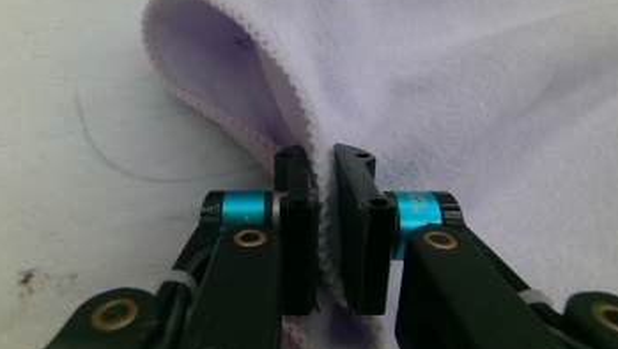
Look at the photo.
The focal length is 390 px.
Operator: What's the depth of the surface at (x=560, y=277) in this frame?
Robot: about 12.0cm
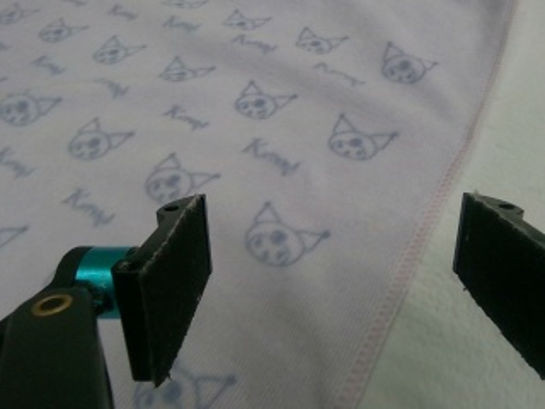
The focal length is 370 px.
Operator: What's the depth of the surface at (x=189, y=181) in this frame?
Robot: about 16.0cm
